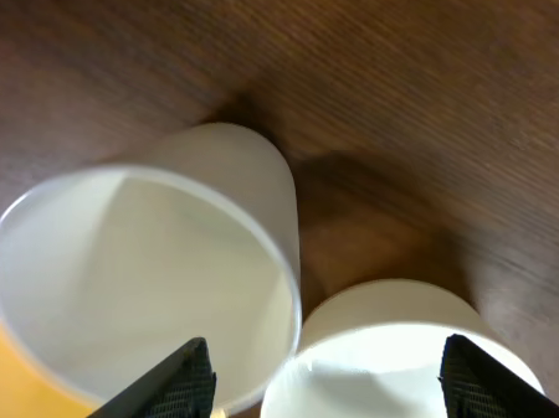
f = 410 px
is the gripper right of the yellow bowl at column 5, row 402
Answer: Yes.
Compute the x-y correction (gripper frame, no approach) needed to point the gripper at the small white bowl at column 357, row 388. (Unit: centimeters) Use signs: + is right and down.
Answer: (1.5, 11.0)
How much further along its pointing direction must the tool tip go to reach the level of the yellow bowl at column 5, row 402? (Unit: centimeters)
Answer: 5.6
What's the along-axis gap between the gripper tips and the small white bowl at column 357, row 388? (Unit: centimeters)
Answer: 8.5
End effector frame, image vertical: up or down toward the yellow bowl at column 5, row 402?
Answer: down
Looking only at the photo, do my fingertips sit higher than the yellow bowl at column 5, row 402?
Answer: Yes.
